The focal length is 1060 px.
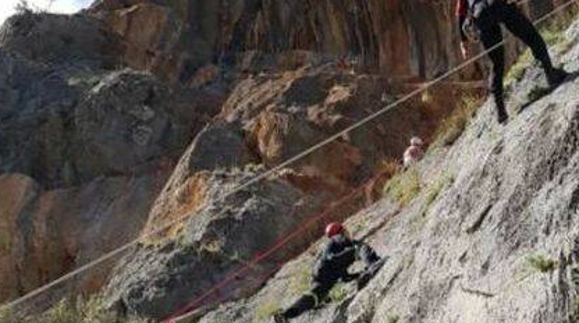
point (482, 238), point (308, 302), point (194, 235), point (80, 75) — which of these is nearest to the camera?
point (482, 238)

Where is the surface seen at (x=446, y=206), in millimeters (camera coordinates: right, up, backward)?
(1567, -453, -10523)

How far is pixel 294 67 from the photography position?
86.1ft

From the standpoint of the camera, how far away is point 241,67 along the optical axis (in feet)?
88.3

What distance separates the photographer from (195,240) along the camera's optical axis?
1801cm

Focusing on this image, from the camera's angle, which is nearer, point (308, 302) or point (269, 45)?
point (308, 302)

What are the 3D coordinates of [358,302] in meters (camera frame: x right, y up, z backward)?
(0.75, -1.53, -11.41)

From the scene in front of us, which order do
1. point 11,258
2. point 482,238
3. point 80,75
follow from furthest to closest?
point 80,75 > point 11,258 > point 482,238

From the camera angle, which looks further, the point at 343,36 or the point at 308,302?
the point at 343,36

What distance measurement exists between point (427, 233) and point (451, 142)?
6302 mm

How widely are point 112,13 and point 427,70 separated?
8829mm

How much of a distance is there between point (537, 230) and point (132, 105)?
52.7ft

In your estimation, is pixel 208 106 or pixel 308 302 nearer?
pixel 308 302

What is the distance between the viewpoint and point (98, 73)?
1011 inches

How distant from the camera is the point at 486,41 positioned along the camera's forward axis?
457 inches

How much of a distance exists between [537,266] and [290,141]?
12.9m

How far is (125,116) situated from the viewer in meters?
23.5

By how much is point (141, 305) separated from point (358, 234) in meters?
3.81

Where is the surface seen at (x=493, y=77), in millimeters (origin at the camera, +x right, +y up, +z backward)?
(2248, 929, -11587)

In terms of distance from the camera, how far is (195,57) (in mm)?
27444

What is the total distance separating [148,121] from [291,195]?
5.52 meters

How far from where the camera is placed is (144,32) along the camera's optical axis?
90.8ft

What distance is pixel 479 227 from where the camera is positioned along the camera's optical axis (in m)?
9.64
